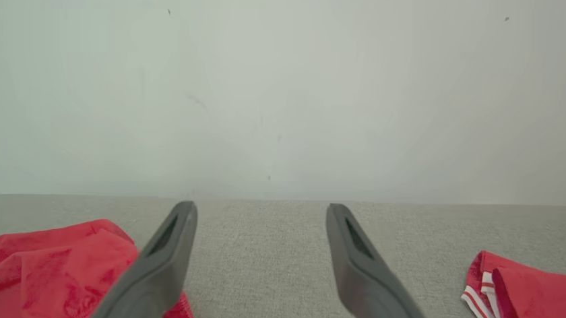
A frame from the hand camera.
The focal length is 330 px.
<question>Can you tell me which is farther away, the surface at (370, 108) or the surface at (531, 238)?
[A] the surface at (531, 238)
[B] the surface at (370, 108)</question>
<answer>B</answer>
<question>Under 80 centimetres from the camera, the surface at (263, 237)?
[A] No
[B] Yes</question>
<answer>B</answer>
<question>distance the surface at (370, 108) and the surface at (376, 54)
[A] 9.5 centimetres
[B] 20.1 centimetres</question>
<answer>A</answer>
